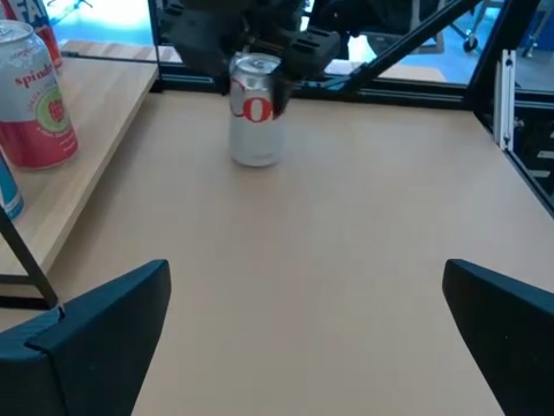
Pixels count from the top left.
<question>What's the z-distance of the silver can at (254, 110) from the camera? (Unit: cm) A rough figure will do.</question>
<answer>42</answer>
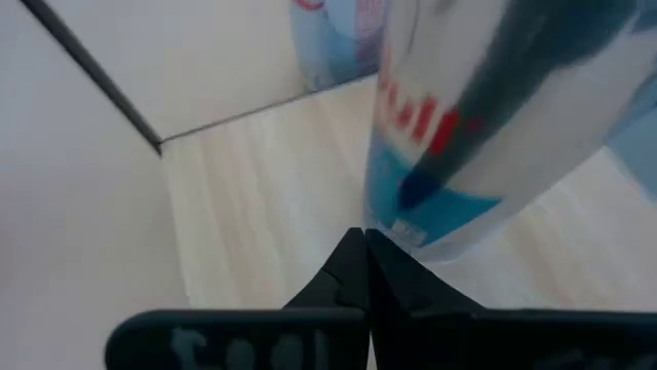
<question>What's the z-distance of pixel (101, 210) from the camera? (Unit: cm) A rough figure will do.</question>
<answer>21</answer>
